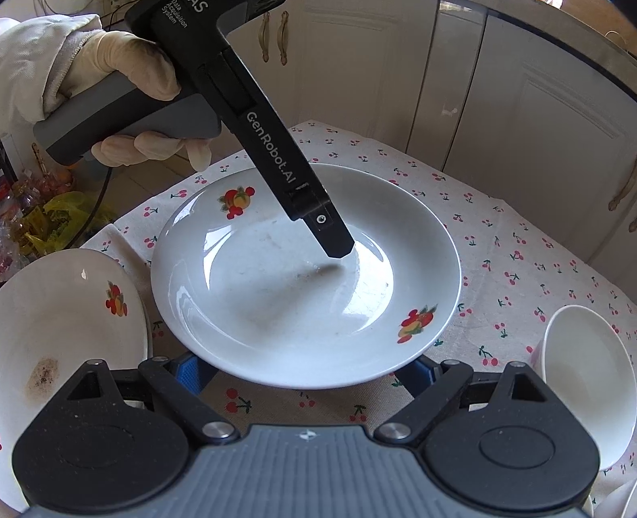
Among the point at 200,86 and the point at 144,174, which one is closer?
the point at 200,86

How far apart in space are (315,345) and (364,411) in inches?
2.09

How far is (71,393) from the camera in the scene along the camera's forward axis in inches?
2.24

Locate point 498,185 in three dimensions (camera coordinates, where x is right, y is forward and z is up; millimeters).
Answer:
(358, 507, 150)

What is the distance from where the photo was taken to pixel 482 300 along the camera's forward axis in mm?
209

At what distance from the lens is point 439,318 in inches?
4.92

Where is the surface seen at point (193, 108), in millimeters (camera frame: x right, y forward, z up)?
(-70, 144, 86)

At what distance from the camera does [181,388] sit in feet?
0.226

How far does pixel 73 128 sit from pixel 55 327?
14.2cm

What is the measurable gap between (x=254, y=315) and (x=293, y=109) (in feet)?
2.273

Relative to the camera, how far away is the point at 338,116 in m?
0.644

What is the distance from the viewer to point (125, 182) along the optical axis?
1.224 metres

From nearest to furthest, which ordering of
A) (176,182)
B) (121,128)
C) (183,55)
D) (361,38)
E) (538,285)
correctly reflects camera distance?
(183,55)
(121,128)
(538,285)
(361,38)
(176,182)

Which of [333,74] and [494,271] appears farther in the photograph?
[333,74]

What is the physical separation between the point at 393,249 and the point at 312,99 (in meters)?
0.611

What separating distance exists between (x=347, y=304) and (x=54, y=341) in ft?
0.684

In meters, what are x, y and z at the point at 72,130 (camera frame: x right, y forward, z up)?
(-0.152, 0.127, 0.083)

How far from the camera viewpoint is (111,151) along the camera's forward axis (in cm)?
14.0

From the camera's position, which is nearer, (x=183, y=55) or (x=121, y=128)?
(x=183, y=55)

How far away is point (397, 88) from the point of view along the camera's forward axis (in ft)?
1.701

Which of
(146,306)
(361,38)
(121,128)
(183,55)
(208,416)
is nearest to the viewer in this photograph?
(208,416)

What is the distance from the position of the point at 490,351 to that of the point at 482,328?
0.76 inches

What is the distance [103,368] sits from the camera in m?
0.071
